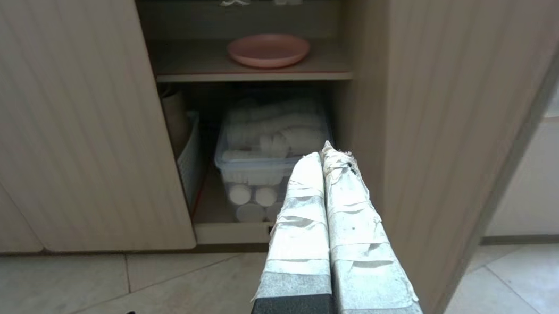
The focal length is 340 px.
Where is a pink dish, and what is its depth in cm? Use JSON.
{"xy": [265, 50], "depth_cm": 86.6}
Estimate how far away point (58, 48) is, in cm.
59.5
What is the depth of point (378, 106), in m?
0.59
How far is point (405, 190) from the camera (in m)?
0.52
